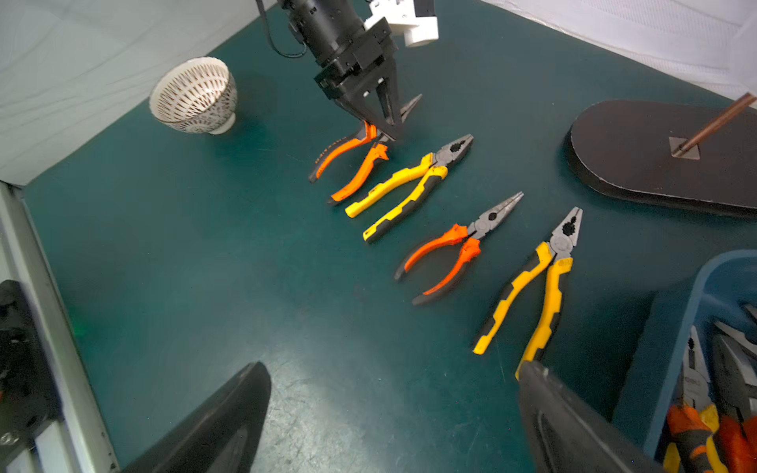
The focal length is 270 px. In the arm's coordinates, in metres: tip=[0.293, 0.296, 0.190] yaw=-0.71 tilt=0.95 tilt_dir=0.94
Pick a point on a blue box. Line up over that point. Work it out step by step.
Blue box: pixel (675, 327)
Going straight down, the gripper lands at: (412, 381)
Gap right in the picture: about 0.197 m
Gap up in the picture: about 0.035 m
Picture right, in the arm's axes = (cos(yaw), sin(yaw)) = (cos(-0.71), sin(-0.71)) = (0.758, -0.652)
Picture up, in the arm's axes = (-sin(yaw), cos(yaw)) = (0.652, 0.758)
Move = gap right * picture right + gap up * picture up = 0.197 * (0.758, -0.652) + 0.035 * (0.652, 0.758) = (0.172, -0.102) m
Goal = tip + move = (0.293, 0.296) + (0.172, -0.102) = (0.465, 0.194) m
Distance to move = sqrt(0.172^2 + (-0.102)^2) = 0.200 m
Lined up to begin with (within 0.02 m)? 0.200 >= 0.02, so no
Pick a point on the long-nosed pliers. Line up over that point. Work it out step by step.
Long-nosed pliers: pixel (471, 250)
Going straight down, the gripper lands at: (412, 381)
Gap right in the picture: about 0.068 m
Gap up in the picture: about 0.116 m
Picture right, in the arm's axes = (cos(yaw), sin(yaw)) = (cos(-0.71), sin(-0.71)) = (0.758, -0.652)
Picture up, in the arm's axes = (-sin(yaw), cos(yaw)) = (0.652, 0.758)
Move = gap right * picture right + gap up * picture up = 0.068 * (0.758, -0.652) + 0.116 * (0.652, 0.758) = (0.127, 0.044) m
Goal = tip + move = (0.293, 0.296) + (0.127, 0.044) = (0.420, 0.340) m
Distance to move = sqrt(0.127^2 + 0.044^2) = 0.134 m
Lined up to begin with (within 0.02 m)? 0.134 >= 0.02, so no
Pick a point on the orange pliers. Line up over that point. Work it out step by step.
Orange pliers: pixel (368, 171)
Going straight down, the gripper lands at: (412, 381)
Gap right in the picture: about -0.046 m
Gap up in the picture: about 0.224 m
Picture right, in the arm's axes = (cos(yaw), sin(yaw)) = (cos(-0.71), sin(-0.71)) = (0.758, -0.652)
Picture up, in the arm's axes = (-sin(yaw), cos(yaw)) = (0.652, 0.758)
Move = gap right * picture right + gap up * picture up = -0.046 * (0.758, -0.652) + 0.224 * (0.652, 0.758) = (0.111, 0.200) m
Goal = tip + move = (0.293, 0.296) + (0.111, 0.200) = (0.404, 0.496) m
Distance to move = sqrt(0.111^2 + 0.200^2) = 0.229 m
Lined up to begin with (within 0.02 m)? 0.229 >= 0.02, so no
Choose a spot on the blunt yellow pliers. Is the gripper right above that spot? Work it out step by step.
Blunt yellow pliers: pixel (392, 183)
Going straight down, the gripper lands at: (412, 381)
Gap right in the picture: about -0.015 m
Gap up in the picture: about 0.205 m
Picture right, in the arm's axes = (cos(yaw), sin(yaw)) = (cos(-0.71), sin(-0.71)) = (0.758, -0.652)
Picture up, in the arm's axes = (-sin(yaw), cos(yaw)) = (0.652, 0.758)
Move = gap right * picture right + gap up * picture up = -0.015 * (0.758, -0.652) + 0.205 * (0.652, 0.758) = (0.122, 0.165) m
Goal = tip + move = (0.293, 0.296) + (0.122, 0.165) = (0.415, 0.461) m
Distance to move = sqrt(0.122^2 + 0.165^2) = 0.205 m
Lined up (within 0.02 m)? 0.205 >= 0.02, so no
